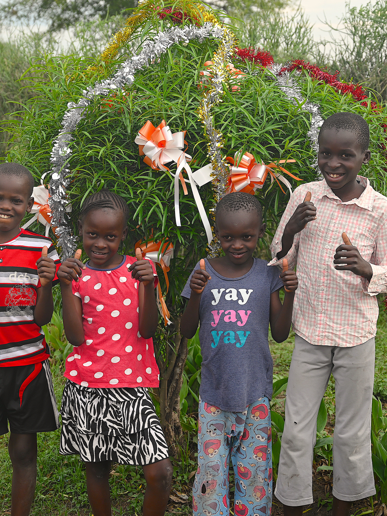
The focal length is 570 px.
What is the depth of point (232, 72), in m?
2.617
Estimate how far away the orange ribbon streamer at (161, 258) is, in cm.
254.3
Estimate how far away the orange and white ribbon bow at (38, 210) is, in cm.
262.3
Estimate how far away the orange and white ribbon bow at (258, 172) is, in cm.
244.3
